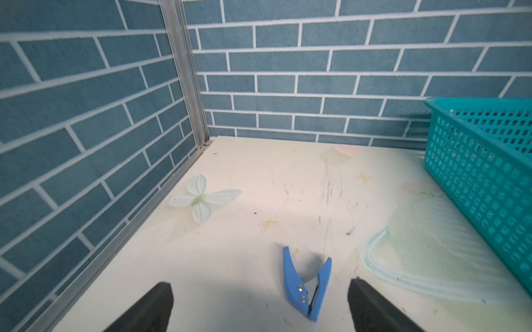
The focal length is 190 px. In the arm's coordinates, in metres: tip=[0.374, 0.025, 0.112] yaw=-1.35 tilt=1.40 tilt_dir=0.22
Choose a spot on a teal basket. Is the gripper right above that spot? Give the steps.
Teal basket: at (479, 144)
Spot straight below the gripper: below the image
Offset right in the image ≈ 0.263 m
Offset up in the image ≈ 0.154 m
Image right, in the arm's axes = (cos(yaw), sin(yaw)) = (cos(-1.35), sin(-1.35)) = (0.219, -0.976)
Image up, in the arm's axes = (-sin(yaw), cos(yaw)) = (0.976, 0.219)
Move = offset right × image right + offset up × image up = 0.263 × (0.219, -0.976) + 0.154 × (0.976, 0.219) = (0.208, -0.223) m
New position = tip + move = (0.374, 0.025) + (0.208, -0.223) = (0.582, -0.198) m
Distance to move = √(0.208² + (-0.223)²) = 0.305 m
Lined up (within 0.02 m)? 0.305 ≥ 0.02, so no
